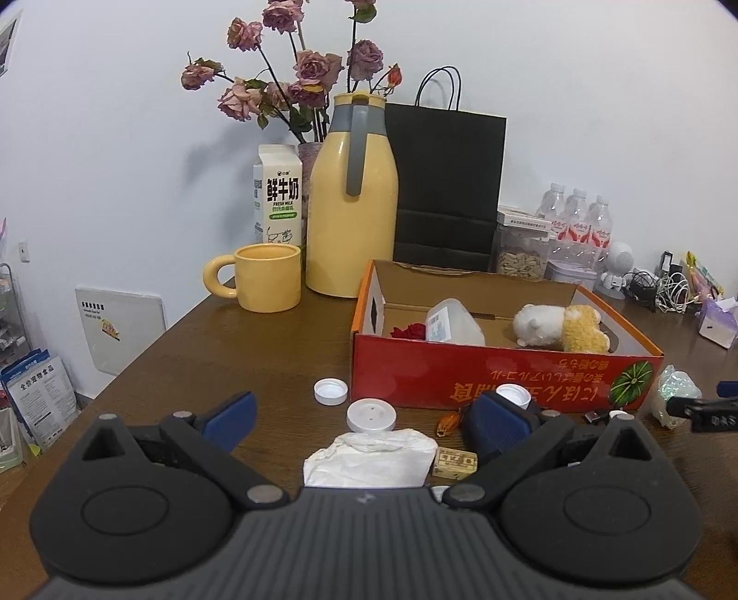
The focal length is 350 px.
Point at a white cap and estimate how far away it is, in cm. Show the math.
Position in the image: (371, 416)
Edges: (346, 416), (396, 416)
Span in the image = 396 - 346 = 50 px
True span ~ 4.0 cm
Depth = focal length * true span / span in the image = 350 * 4.0 / 50 = 28.0 cm
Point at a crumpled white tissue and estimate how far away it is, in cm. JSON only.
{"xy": [374, 459], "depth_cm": 21.9}
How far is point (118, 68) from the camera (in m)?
0.589
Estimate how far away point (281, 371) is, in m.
0.332
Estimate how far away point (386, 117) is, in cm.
55.0
